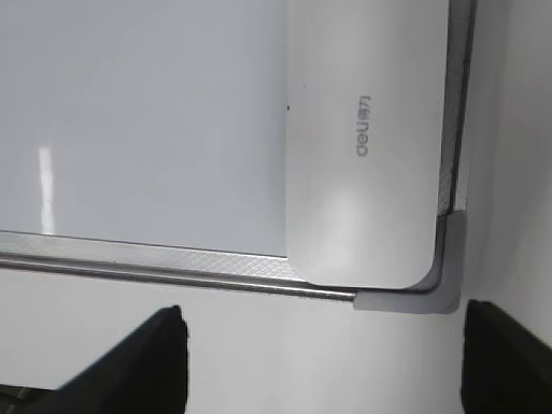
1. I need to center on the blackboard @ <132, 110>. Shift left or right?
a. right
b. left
b
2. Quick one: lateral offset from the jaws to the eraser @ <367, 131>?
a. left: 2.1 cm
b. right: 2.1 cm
b
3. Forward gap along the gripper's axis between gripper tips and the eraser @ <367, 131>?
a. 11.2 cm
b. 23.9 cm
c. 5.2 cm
a
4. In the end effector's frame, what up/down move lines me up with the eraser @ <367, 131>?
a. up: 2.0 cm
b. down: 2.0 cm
a
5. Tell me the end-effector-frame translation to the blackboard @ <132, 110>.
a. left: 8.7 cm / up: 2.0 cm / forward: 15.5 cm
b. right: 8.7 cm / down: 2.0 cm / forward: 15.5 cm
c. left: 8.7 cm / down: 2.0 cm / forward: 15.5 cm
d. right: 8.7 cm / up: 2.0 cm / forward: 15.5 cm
a
